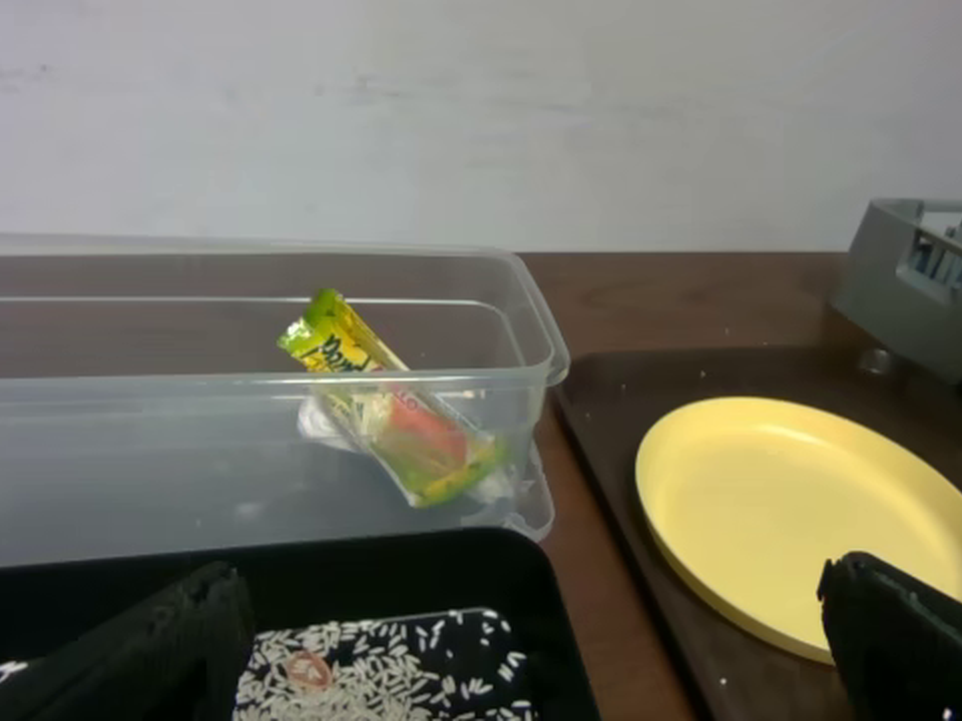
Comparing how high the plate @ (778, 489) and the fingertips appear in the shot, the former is higher.
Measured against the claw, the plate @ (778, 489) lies right.
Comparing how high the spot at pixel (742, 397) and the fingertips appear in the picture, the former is higher.
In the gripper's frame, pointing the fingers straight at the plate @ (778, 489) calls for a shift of 14.0 cm right and 15.5 cm down.
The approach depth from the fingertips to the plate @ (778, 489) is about 22.8 cm.
